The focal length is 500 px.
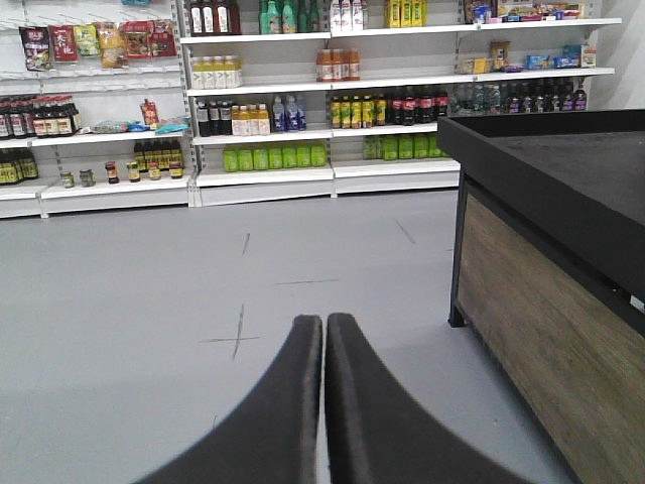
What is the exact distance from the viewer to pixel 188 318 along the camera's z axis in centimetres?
187.8

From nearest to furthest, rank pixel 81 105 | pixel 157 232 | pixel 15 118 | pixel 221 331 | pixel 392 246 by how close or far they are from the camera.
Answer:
pixel 221 331 < pixel 392 246 < pixel 157 232 < pixel 15 118 < pixel 81 105

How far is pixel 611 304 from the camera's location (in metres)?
0.893

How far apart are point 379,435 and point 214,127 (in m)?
3.252

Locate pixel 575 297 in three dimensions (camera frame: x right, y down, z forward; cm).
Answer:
(51.4, 14.3, 101.1)

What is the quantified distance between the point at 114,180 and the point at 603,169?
2782 millimetres

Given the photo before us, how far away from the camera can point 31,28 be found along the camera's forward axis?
2998mm

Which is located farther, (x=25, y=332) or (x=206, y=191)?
(x=206, y=191)

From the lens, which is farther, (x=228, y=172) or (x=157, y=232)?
(x=228, y=172)

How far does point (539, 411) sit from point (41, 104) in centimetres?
305.2

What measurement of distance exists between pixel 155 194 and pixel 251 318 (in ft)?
5.082

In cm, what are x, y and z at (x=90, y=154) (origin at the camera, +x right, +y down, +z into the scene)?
(-152.8, -48.2, 333.2)

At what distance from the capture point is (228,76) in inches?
117.89

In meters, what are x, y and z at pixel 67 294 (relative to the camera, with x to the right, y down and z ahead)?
(-1.075, 0.287, 2.132)

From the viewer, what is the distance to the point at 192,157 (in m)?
3.408

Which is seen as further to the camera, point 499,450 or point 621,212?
point 499,450

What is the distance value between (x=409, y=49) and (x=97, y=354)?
2.621 meters

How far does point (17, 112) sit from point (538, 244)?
10.030 ft

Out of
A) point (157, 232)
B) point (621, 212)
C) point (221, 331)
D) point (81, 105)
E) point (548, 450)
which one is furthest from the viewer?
point (81, 105)

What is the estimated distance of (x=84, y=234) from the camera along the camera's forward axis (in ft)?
9.105

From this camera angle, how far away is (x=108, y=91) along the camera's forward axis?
3.240 meters

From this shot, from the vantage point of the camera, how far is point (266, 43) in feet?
10.480

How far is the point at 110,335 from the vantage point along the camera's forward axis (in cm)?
180.2
